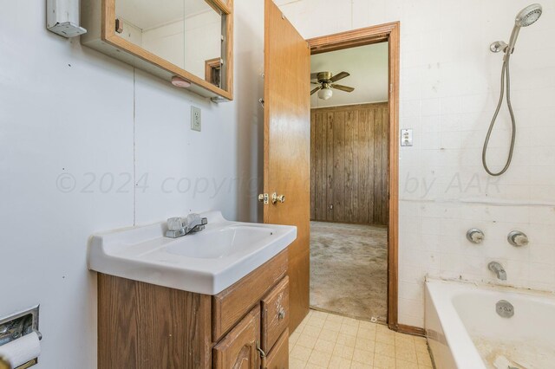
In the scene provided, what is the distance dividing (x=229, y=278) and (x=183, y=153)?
733 mm

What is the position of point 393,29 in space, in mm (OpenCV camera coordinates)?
(805, -1083, 1769)

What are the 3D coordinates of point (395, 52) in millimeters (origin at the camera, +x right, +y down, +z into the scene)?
(814, -916, 1762)

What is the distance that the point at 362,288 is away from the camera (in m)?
2.47

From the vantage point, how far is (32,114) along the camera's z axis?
69 centimetres

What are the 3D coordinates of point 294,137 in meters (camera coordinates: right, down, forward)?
(0.12, -0.33, 1.79)

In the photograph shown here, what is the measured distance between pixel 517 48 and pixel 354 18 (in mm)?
1023

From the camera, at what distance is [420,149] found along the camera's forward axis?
5.67ft

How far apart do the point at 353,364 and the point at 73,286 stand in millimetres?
1456

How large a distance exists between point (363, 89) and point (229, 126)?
12.2ft

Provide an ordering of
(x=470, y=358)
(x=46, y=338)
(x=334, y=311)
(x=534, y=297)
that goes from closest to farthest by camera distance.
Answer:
(x=46, y=338)
(x=470, y=358)
(x=534, y=297)
(x=334, y=311)

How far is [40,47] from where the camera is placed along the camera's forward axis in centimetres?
71

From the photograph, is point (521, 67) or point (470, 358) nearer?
point (470, 358)

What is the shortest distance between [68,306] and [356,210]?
5184 mm

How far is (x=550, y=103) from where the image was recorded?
1479 mm

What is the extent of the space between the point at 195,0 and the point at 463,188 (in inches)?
74.3

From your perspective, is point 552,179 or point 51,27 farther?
point 552,179

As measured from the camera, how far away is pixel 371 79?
402cm

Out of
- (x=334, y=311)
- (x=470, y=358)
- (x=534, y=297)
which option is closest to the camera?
(x=470, y=358)

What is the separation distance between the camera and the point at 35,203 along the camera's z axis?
0.70 meters

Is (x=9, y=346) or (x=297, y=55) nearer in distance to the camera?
(x=9, y=346)

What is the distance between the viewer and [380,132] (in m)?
5.18

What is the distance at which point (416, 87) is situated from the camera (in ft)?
5.67
